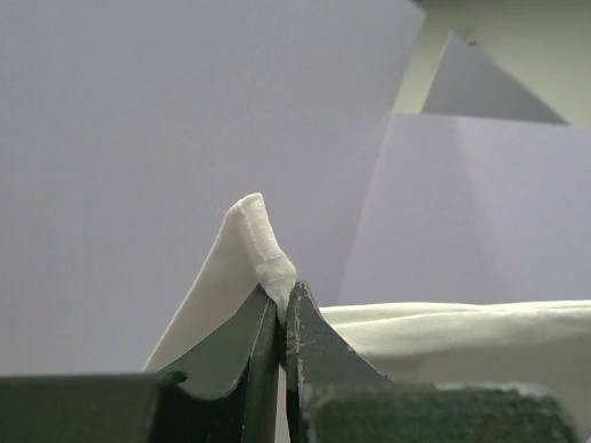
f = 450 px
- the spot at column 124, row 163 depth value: 31 inches.
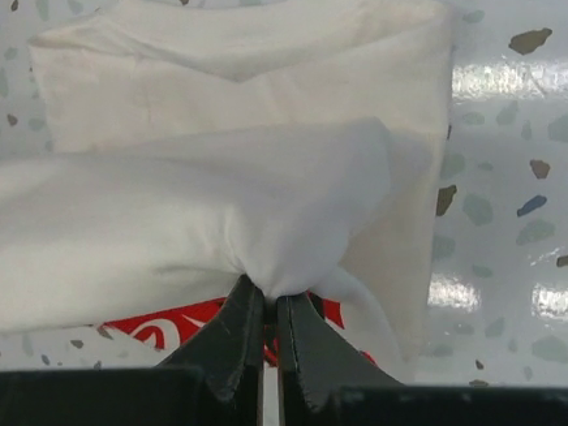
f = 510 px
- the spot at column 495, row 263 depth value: 11 inches.
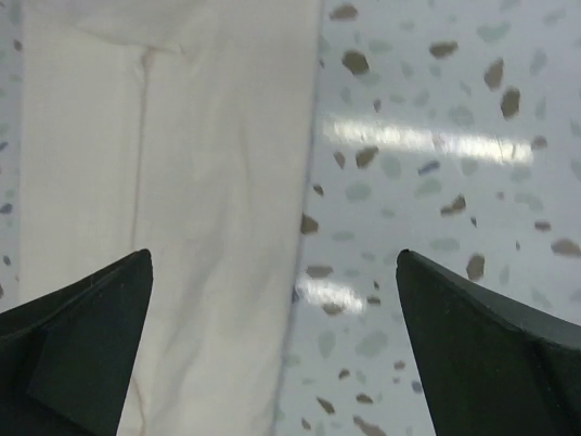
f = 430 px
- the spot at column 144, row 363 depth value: 15 inches.
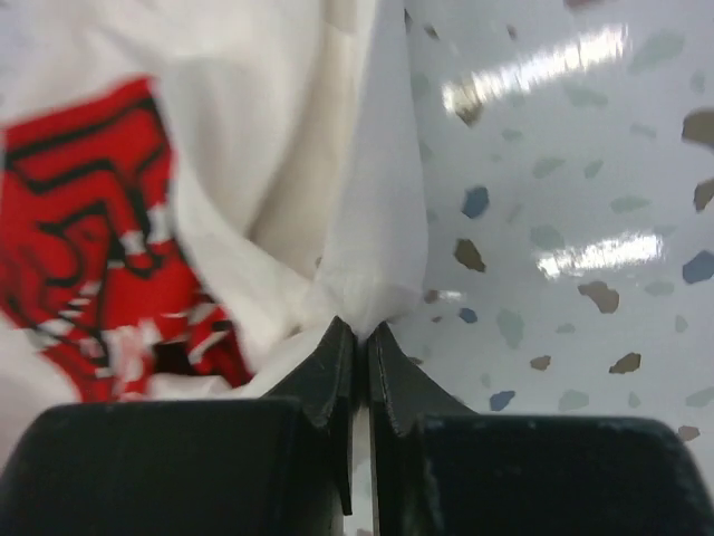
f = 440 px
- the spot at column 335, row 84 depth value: 8 inches.
